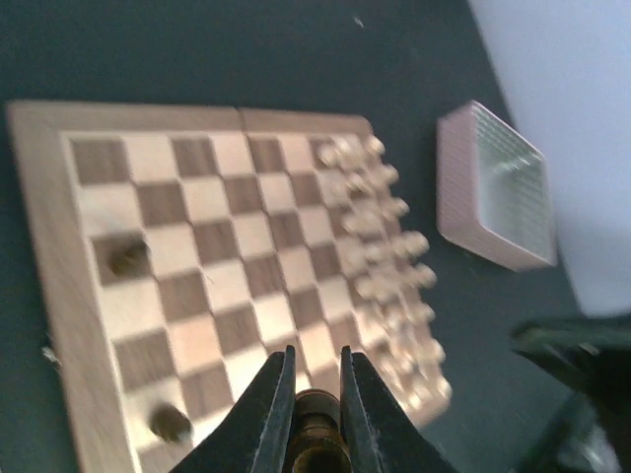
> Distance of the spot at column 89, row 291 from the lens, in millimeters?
215 mm.
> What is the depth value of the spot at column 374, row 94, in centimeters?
44.0 cm.
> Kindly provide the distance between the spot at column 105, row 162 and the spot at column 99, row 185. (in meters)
0.016 m.
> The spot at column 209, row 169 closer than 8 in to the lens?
No.
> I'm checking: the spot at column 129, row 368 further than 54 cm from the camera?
No.
